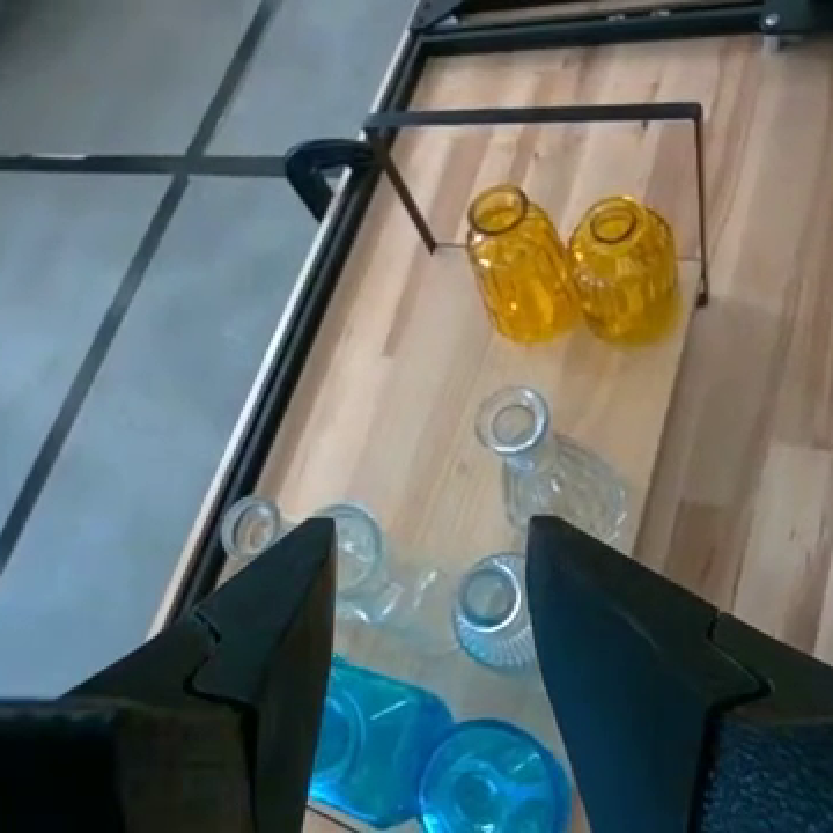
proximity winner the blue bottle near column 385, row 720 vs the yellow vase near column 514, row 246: blue bottle
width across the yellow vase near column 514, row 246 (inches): 2.1
